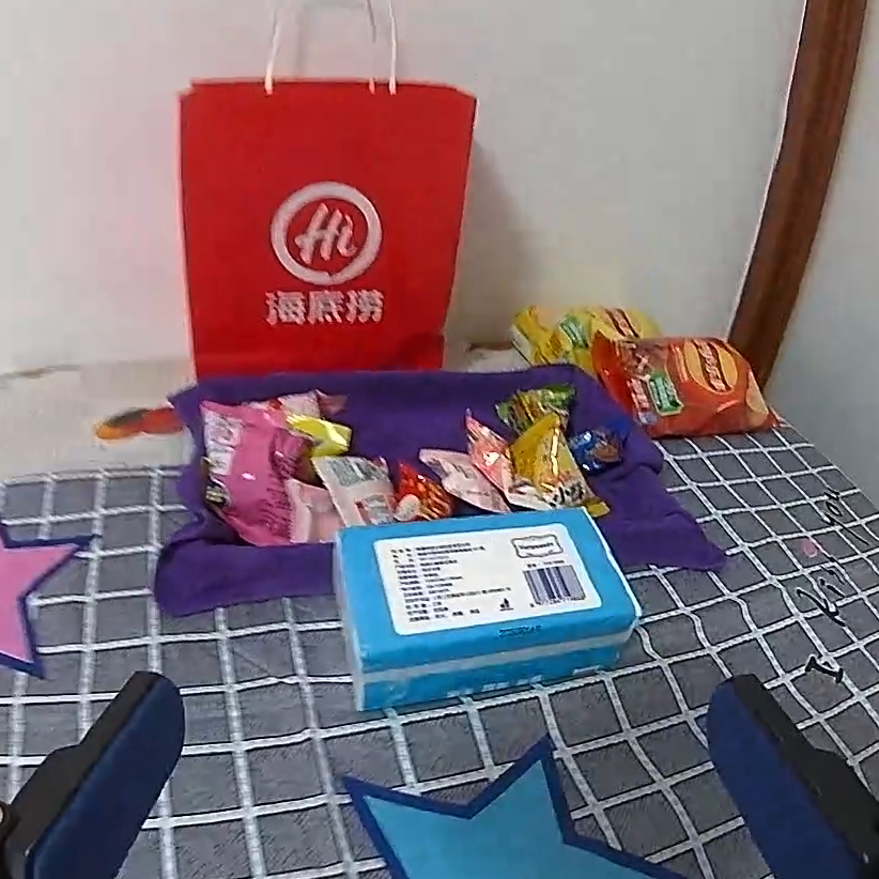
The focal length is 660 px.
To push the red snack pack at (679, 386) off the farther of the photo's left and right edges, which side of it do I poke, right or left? Right
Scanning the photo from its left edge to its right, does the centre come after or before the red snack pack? Before
